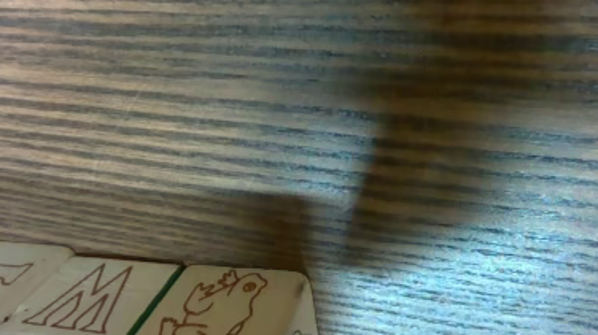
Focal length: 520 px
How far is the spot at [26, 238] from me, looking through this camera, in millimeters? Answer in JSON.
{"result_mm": 133}
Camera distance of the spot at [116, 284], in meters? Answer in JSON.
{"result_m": 0.115}
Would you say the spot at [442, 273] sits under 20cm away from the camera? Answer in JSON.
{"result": true}
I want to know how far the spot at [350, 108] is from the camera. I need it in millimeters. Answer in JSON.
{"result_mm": 91}
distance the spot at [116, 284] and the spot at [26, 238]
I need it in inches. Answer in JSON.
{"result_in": 1.4}
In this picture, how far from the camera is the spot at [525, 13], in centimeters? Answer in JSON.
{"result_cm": 7.6}
